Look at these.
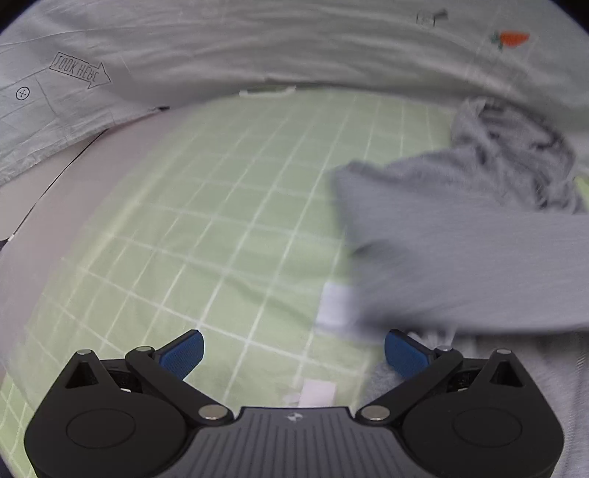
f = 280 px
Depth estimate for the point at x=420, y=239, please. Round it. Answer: The point at x=420, y=239 is at a depth of 8 inches.
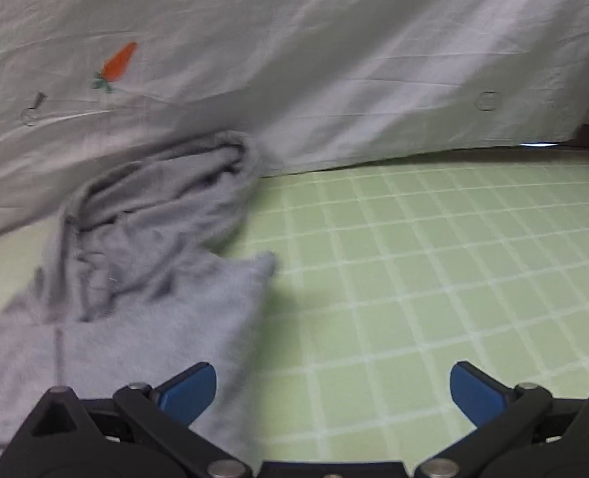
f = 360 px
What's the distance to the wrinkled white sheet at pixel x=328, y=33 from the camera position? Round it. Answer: The picture puts the wrinkled white sheet at pixel x=328, y=33 at a depth of 14 inches.
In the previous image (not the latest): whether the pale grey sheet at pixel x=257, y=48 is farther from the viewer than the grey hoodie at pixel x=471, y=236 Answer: yes
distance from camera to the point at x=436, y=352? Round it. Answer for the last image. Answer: Along the camera's viewing axis, the point at x=436, y=352 is 9 inches out.
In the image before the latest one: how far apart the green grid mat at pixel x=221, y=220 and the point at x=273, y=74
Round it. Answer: In the real scene, the green grid mat at pixel x=221, y=220 and the point at x=273, y=74 are separated by 12 inches, point to point.
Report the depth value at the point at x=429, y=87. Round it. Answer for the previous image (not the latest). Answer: Seen from the camera, the point at x=429, y=87 lies at a depth of 13 inches.
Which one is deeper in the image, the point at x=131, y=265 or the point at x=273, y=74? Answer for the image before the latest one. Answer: Of the point at x=273, y=74 and the point at x=131, y=265, the more remote from the camera is the point at x=273, y=74.
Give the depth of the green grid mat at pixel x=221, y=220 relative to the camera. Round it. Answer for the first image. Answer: The camera sees the green grid mat at pixel x=221, y=220 at a depth of 9 inches.
